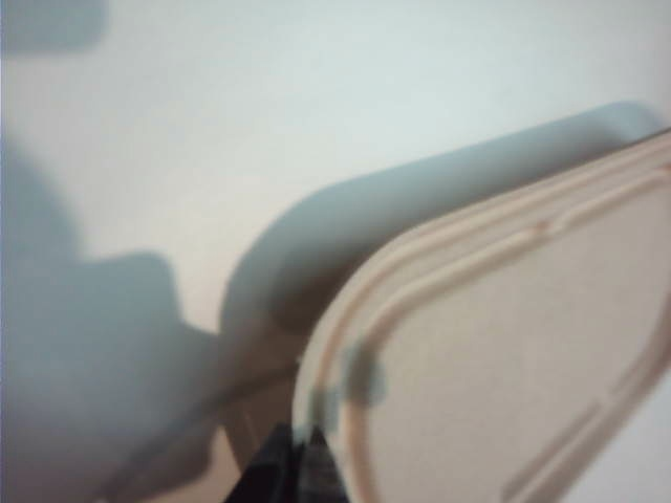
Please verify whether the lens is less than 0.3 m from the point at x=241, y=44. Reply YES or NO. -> YES
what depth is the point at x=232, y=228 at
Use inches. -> 4.7 in
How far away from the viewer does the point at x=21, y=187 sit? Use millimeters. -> 98 mm
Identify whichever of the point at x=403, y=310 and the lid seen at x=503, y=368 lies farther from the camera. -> the lid seen at x=503, y=368
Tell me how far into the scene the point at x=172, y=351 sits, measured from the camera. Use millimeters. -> 118 mm
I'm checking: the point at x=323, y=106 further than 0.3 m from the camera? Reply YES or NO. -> NO
